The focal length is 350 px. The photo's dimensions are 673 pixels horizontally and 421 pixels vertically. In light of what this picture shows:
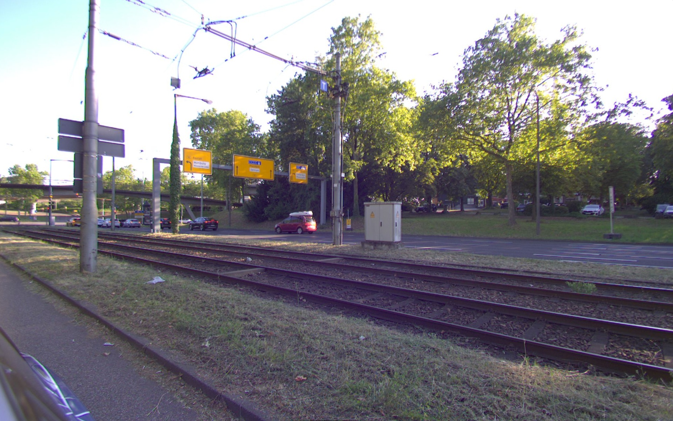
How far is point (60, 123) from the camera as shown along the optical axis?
805 cm

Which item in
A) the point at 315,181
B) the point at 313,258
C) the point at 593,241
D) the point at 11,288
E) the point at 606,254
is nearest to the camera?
the point at 11,288

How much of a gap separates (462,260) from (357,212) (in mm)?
29975

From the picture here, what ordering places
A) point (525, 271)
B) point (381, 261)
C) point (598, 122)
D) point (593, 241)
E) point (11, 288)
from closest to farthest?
point (11, 288) → point (525, 271) → point (381, 261) → point (593, 241) → point (598, 122)

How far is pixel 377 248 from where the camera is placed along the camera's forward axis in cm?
1314

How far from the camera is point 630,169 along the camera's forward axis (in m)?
53.2

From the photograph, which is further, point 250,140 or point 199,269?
point 250,140

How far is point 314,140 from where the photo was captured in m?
41.3

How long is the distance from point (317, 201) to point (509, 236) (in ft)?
74.1

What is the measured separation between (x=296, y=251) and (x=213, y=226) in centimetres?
2913

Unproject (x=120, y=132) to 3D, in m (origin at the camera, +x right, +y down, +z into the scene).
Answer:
(-5.48, -1.94, 9.07)

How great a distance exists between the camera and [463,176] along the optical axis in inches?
2122

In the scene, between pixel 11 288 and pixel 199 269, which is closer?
pixel 11 288

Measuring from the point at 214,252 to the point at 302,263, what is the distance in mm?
5396

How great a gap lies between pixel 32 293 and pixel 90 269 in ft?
5.11

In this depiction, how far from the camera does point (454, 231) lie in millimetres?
29776

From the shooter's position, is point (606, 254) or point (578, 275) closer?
point (578, 275)

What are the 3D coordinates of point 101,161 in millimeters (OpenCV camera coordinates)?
(-5712, -1152, 8703)

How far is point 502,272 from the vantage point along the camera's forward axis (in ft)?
29.8

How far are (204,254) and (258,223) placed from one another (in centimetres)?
3690

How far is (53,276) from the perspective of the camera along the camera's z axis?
313 inches

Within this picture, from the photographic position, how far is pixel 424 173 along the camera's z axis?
4495 cm

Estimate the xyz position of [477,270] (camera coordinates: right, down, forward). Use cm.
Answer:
(402, 162, 959)
